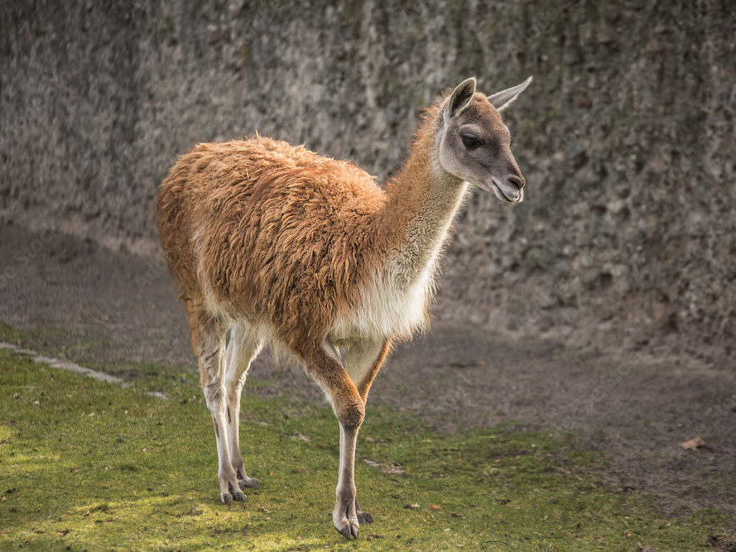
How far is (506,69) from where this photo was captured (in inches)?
572

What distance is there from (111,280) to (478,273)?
4844 mm

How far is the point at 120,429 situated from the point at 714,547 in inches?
148

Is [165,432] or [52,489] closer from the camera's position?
[52,489]

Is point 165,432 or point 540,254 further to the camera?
point 540,254

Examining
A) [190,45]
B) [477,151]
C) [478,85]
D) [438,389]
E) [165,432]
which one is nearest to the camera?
[477,151]

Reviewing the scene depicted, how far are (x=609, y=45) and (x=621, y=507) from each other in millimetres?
5914

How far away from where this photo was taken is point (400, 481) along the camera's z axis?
879cm

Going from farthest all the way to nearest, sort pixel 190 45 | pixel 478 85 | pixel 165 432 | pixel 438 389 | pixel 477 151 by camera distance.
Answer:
pixel 190 45, pixel 478 85, pixel 438 389, pixel 165 432, pixel 477 151

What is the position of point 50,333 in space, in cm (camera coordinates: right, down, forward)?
(-275, 50, 1370)

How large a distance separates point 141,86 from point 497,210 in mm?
6620

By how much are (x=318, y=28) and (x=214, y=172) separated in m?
8.34

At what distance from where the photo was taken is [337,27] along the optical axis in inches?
657

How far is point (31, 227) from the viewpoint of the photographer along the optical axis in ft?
68.9

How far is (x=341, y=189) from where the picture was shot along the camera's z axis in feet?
26.9

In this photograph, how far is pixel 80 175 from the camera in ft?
66.9

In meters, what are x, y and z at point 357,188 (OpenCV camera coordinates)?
(-0.06, -0.46, 8.29)

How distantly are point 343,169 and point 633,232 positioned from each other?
15.9ft

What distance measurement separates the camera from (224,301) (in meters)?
8.44

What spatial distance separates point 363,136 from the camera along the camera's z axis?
16.4 metres

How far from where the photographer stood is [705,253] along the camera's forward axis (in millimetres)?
12217

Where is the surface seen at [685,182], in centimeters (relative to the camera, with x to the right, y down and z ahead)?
(249, -73, 1240)

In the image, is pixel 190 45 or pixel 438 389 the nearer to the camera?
pixel 438 389
